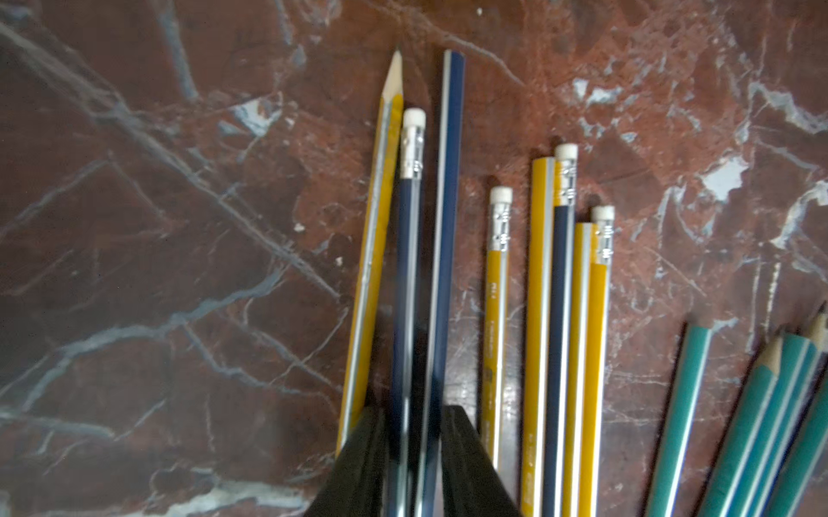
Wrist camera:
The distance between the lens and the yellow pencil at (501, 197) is 9 cm.
